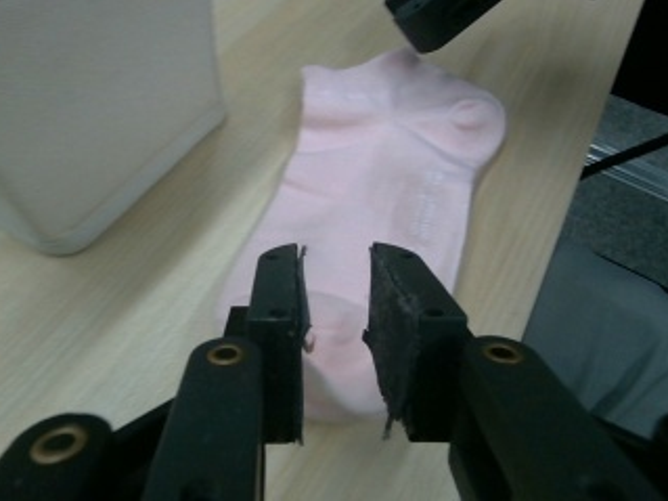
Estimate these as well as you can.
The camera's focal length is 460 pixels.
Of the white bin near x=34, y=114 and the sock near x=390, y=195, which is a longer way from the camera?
The sock
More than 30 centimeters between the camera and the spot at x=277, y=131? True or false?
False
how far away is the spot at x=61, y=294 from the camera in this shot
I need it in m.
0.160 meters
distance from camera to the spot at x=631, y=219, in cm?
108.9 centimeters
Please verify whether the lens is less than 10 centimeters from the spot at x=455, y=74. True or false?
False
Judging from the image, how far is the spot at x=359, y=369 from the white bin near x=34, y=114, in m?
0.126 meters
